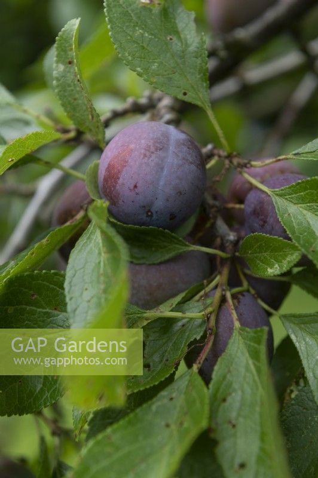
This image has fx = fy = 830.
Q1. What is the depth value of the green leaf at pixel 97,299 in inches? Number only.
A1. 10.5

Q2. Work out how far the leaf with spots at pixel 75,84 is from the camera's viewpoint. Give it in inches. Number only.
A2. 12.8

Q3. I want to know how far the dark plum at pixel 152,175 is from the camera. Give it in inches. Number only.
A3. 11.9

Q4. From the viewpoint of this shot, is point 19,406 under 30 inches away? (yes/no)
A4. yes

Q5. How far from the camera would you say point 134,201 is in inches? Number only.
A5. 12.0

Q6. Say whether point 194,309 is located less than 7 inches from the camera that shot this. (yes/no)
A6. no

